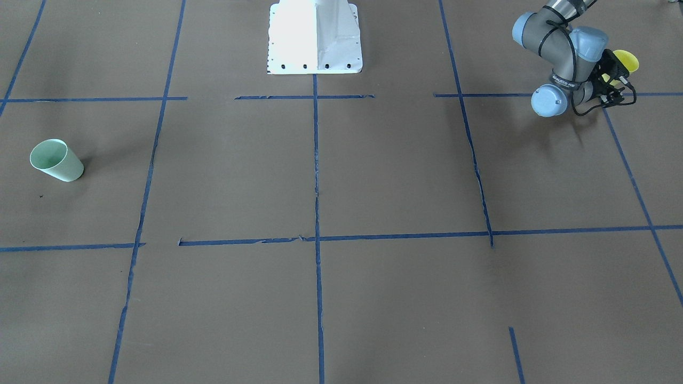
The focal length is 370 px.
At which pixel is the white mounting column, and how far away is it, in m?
(306, 37), 0.997 m
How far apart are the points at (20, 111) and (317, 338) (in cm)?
93.4
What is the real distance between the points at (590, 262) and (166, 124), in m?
1.078
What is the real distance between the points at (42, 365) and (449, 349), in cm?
79.7
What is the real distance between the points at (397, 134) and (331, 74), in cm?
25.6
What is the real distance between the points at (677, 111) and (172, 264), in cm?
138.7
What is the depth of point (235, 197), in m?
0.873
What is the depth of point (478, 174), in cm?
92.1
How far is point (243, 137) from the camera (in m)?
0.936
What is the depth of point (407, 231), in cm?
85.0
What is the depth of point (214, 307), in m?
0.767
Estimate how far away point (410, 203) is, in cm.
88.3
